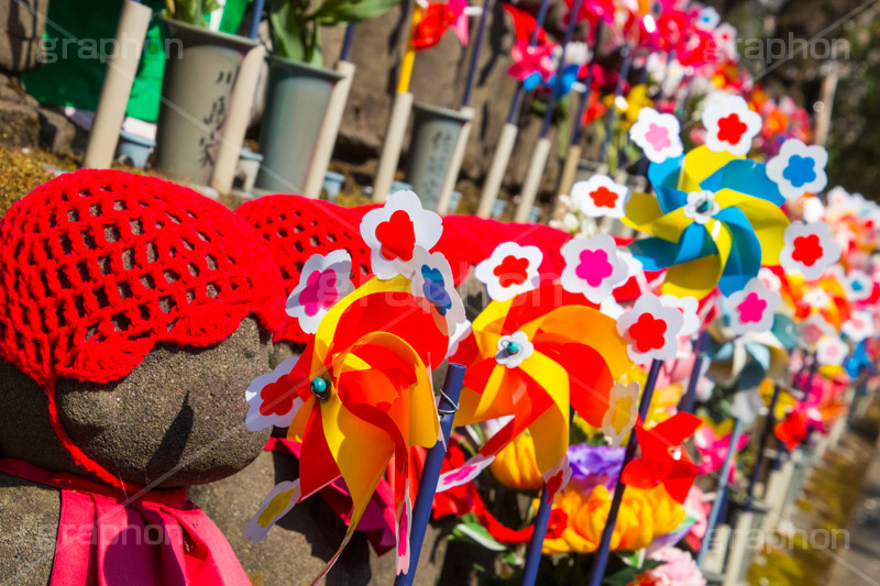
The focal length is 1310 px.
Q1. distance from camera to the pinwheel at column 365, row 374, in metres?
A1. roughly 0.858 metres

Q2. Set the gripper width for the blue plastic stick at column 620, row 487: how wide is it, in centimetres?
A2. roughly 0.6 centimetres

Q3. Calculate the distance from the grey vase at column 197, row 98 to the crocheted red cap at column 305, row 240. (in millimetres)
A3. roughly 450 millimetres

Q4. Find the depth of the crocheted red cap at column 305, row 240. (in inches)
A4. roughly 39.0 inches

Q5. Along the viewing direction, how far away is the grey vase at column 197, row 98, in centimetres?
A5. roughly 138.0 centimetres

